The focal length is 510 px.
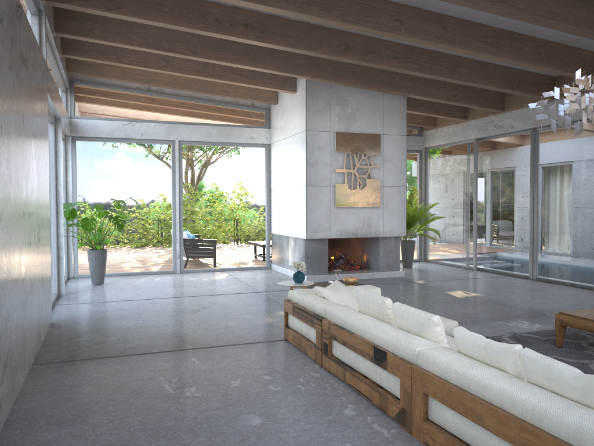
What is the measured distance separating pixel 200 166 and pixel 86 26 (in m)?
3.85

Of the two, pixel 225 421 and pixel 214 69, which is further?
pixel 214 69

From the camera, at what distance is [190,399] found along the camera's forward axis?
3.64m

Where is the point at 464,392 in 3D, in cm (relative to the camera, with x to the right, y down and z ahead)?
(85, 86, 260)

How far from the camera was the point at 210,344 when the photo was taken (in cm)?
506

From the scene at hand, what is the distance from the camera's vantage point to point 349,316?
3942 millimetres

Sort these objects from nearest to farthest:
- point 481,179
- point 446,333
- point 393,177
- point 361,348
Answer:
point 361,348 → point 446,333 → point 393,177 → point 481,179

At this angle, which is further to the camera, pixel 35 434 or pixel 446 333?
pixel 446 333

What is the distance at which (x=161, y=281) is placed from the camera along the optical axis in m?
9.33

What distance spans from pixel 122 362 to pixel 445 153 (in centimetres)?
907

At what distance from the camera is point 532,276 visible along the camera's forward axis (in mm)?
9404

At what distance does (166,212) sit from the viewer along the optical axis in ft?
34.0

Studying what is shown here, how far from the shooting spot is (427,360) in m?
2.94

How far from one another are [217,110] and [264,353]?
6.99m

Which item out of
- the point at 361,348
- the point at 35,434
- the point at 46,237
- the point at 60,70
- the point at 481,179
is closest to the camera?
the point at 35,434

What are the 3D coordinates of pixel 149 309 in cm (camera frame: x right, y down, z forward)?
(-195, 114, 681)

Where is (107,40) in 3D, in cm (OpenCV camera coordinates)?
(-269, -259, 731)

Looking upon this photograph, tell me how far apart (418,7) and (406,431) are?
16.9 ft

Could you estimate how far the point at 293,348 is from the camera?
4930 millimetres

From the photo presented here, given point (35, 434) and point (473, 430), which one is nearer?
point (473, 430)

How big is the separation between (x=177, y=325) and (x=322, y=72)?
4.82 metres

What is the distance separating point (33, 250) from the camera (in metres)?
4.66

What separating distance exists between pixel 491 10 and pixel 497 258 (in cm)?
599
